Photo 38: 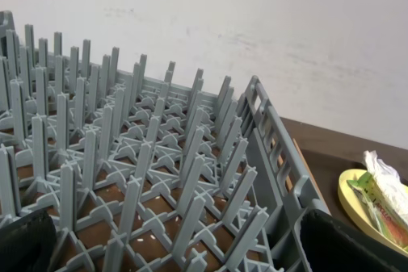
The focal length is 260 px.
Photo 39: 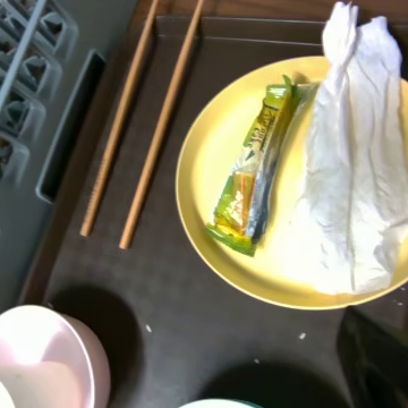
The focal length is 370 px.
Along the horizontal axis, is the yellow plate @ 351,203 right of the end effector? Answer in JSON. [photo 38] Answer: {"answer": true}
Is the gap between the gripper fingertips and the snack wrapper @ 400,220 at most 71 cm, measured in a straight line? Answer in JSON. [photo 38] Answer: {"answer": true}
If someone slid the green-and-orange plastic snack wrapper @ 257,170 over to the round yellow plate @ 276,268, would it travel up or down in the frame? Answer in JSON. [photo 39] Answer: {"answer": "down"}
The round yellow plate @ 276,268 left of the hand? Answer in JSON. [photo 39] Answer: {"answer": false}
